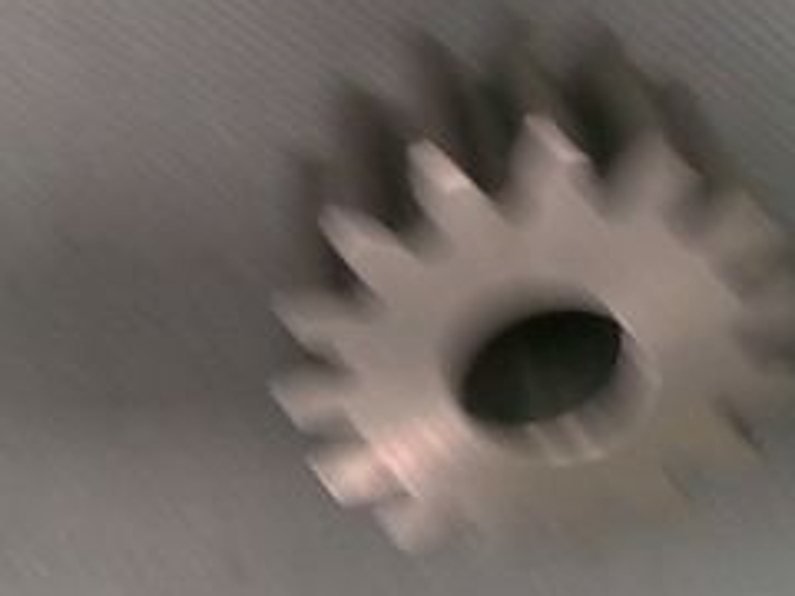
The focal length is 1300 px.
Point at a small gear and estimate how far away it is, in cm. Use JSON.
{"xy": [551, 319], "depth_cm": 10.7}
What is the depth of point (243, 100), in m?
0.117
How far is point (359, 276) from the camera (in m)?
0.097
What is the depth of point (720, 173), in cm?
12.3
